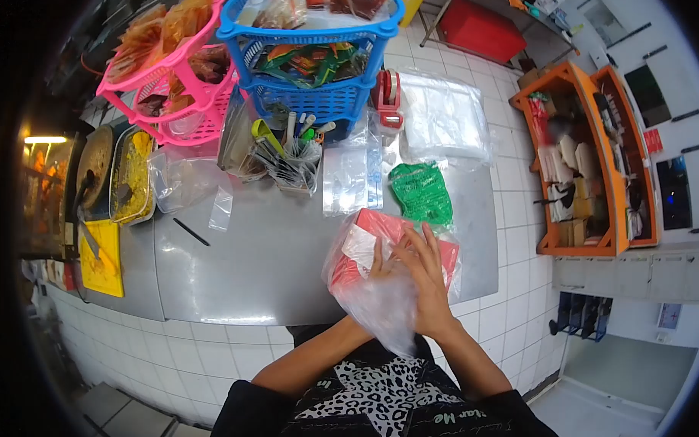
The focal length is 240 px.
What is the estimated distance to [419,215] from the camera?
1.860ft

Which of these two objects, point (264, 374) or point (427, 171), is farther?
point (427, 171)

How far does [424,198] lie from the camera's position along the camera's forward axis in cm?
56.8

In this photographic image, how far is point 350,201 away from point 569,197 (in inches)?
79.24

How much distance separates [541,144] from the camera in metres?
1.40

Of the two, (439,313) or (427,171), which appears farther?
(427,171)

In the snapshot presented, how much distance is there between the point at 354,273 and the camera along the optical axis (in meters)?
0.41

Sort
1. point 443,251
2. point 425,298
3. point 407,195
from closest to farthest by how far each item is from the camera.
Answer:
point 425,298
point 443,251
point 407,195

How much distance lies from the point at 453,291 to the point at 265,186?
22.10 inches

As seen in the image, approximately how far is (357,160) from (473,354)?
472 millimetres

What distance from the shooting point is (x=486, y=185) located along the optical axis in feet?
1.98

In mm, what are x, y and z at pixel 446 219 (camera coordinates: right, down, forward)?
(244, 3, 559)

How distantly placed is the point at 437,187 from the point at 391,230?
0.24 m

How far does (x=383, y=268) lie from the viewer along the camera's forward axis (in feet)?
1.23

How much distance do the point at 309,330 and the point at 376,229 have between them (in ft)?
1.15

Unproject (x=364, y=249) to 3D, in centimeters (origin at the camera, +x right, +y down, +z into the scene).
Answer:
(2.7, 5.4, 40.9)

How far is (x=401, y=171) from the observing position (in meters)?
0.56

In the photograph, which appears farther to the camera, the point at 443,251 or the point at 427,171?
the point at 427,171

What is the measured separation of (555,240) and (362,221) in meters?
1.92

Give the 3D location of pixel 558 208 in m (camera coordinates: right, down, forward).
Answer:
(1.650, -0.079, 1.312)

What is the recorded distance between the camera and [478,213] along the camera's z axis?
0.59 metres

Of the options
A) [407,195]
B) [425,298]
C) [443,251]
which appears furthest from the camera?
[407,195]

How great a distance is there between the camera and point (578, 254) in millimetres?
1217
